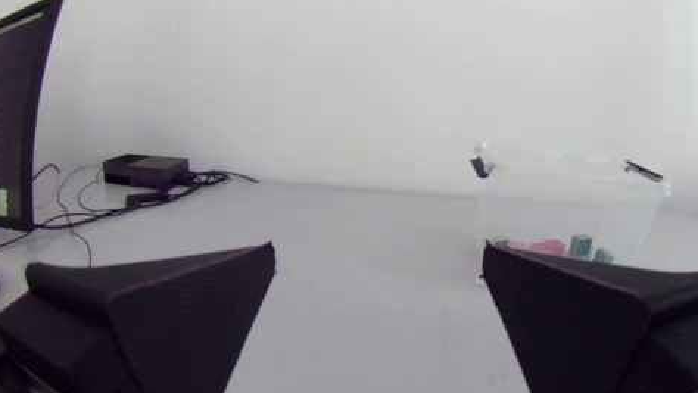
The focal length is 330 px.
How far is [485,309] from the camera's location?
376mm

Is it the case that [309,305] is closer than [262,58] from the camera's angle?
Yes

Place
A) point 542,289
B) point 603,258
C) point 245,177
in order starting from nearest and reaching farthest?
1. point 542,289
2. point 603,258
3. point 245,177

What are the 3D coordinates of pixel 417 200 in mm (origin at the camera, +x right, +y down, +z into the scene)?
(157, 11, 759)

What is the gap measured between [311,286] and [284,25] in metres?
0.607

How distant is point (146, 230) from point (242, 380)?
1.282 ft

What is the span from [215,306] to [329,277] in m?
0.385

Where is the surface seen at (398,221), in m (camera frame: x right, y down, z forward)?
(0.095, 0.049, 0.640)

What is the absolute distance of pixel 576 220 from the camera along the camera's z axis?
347mm

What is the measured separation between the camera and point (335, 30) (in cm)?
70.7

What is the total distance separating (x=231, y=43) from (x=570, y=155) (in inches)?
31.24

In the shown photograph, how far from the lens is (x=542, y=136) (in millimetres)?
725

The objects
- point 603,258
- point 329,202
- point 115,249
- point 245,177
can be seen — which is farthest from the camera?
point 245,177

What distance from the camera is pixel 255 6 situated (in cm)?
70.5

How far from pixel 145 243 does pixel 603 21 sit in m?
1.144

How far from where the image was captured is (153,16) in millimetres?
735

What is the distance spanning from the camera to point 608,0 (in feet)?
1.866

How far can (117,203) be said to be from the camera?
623 millimetres

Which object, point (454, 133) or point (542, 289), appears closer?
point (542, 289)

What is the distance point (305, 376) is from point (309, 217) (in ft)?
1.275

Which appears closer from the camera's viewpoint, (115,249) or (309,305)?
(309,305)

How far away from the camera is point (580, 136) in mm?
709

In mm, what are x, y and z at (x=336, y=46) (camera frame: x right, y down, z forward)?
(-34, -347, 719)
